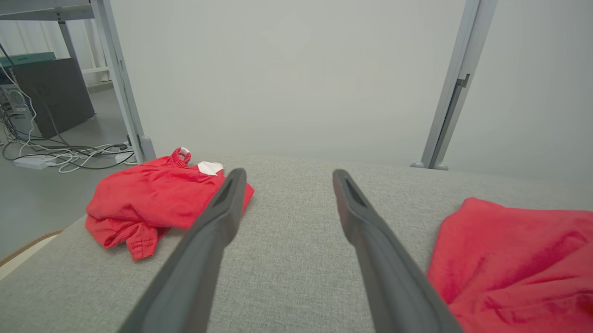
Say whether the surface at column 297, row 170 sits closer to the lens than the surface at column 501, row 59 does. Yes
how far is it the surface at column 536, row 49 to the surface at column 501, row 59 Around 3.1 in
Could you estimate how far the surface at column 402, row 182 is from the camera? Around 13.9 in
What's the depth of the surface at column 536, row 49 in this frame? Around 20.3 in
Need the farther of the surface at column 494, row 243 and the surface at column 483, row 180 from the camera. The surface at column 483, row 180
